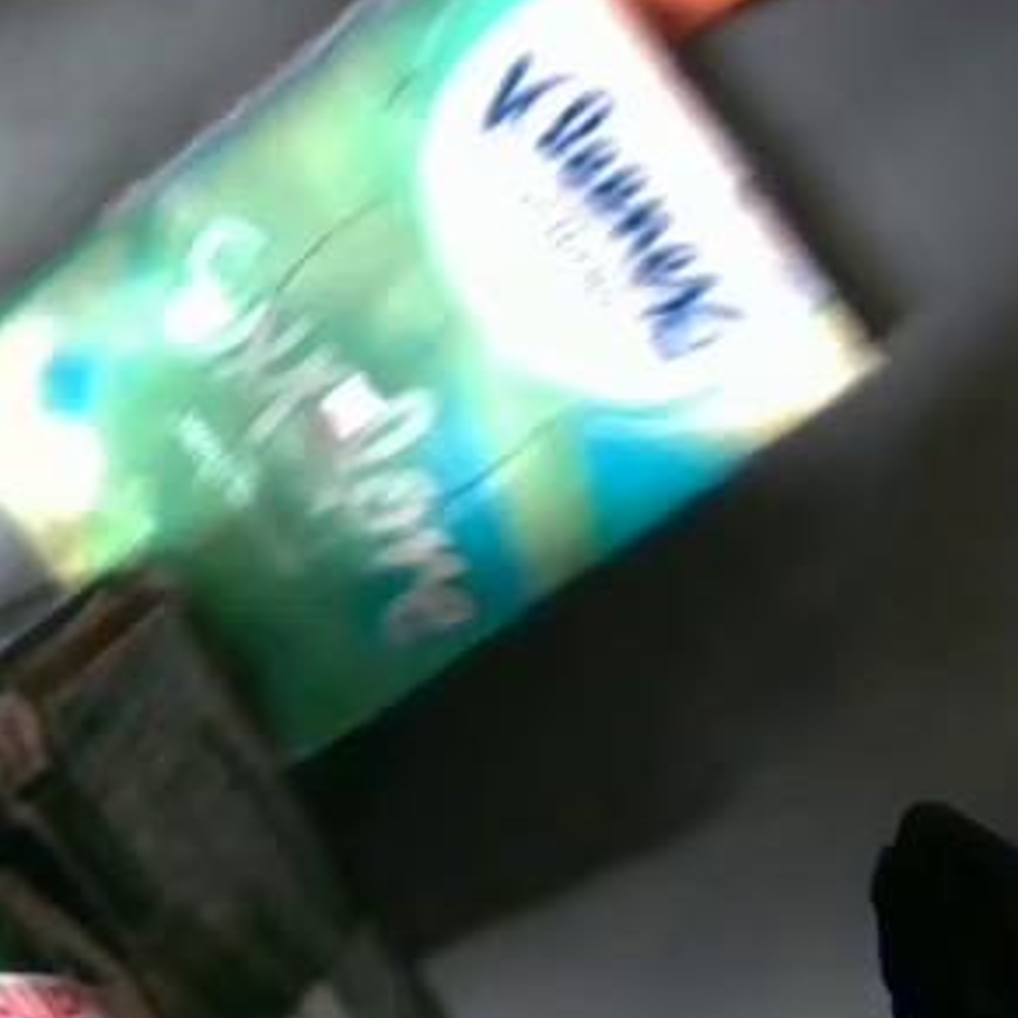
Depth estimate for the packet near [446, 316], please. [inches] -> 4.0 inches.
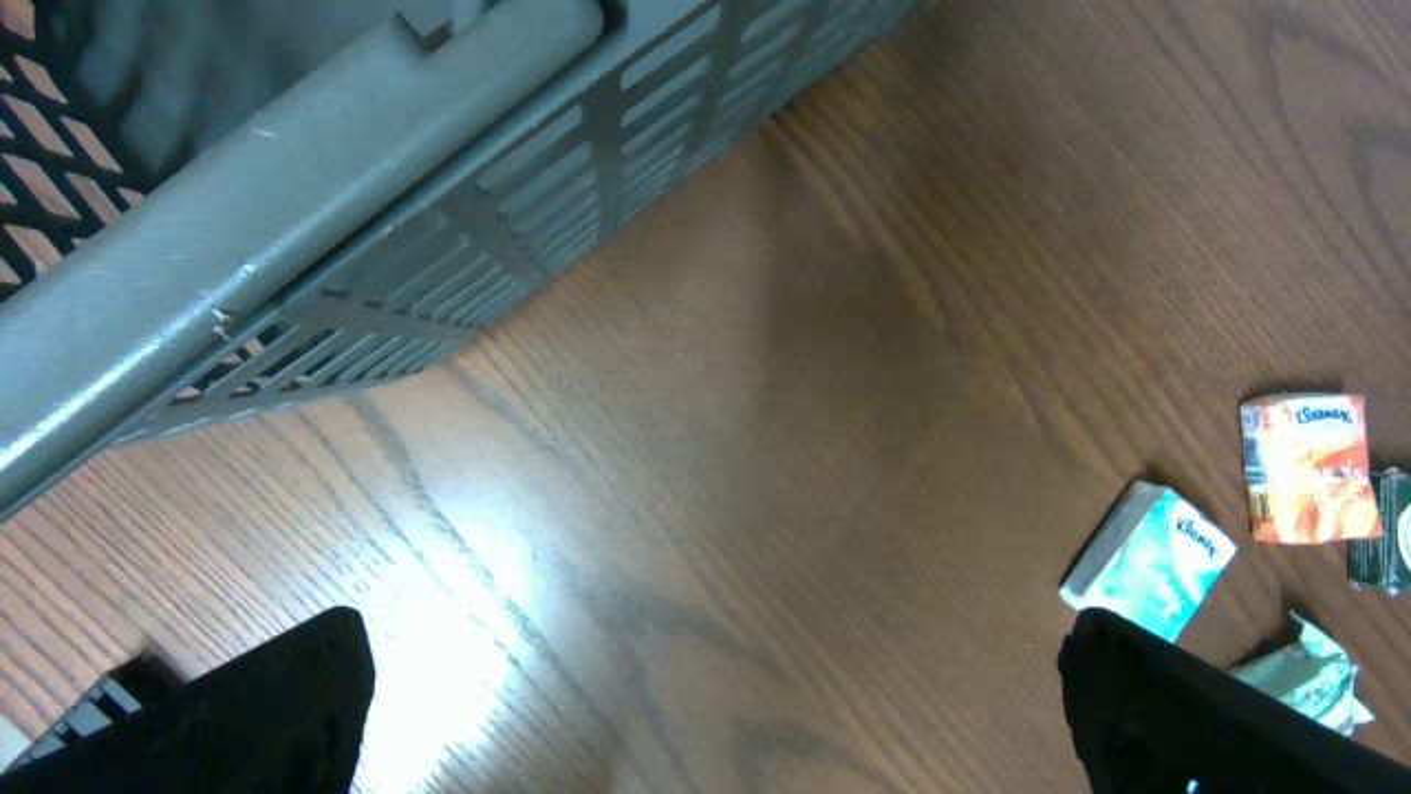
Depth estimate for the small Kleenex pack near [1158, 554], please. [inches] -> 13.7 inches.
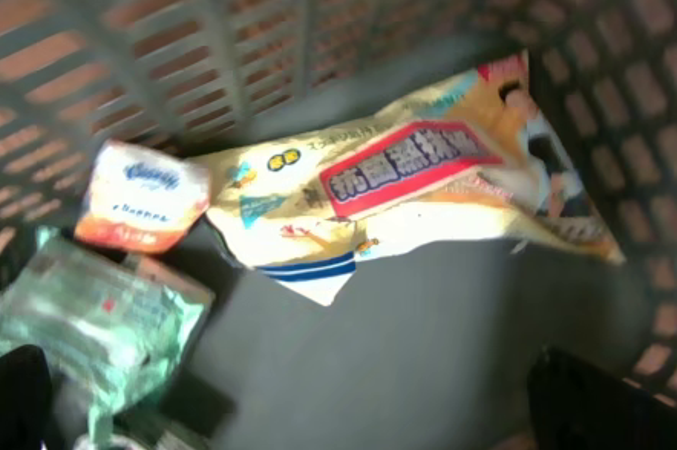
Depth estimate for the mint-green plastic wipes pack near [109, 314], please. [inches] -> 9.5 inches.
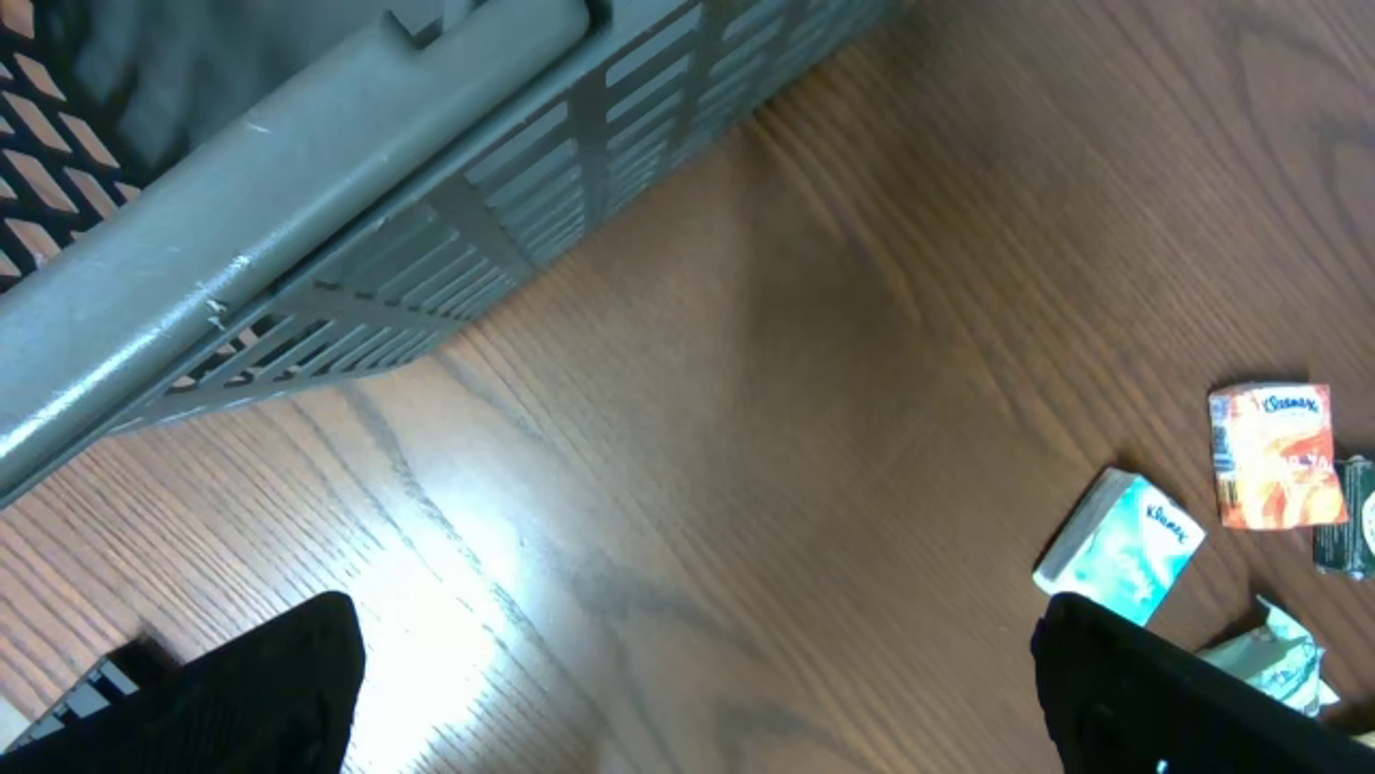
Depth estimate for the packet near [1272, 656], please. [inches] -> 14.0 inches.
